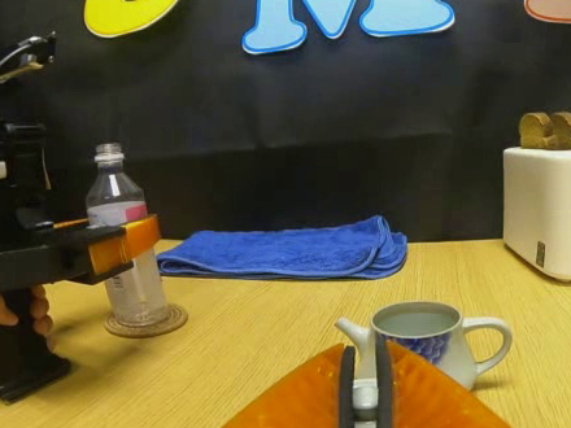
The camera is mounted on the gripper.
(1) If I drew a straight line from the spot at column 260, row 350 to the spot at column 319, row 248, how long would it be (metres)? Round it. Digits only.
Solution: 0.25
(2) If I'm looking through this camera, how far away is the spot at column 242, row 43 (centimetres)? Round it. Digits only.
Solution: 66
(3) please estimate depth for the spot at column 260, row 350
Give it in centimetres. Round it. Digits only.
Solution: 36
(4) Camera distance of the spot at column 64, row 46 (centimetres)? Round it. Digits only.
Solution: 75
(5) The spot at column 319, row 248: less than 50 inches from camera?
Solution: Yes
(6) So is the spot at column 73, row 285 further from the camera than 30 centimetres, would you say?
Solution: Yes
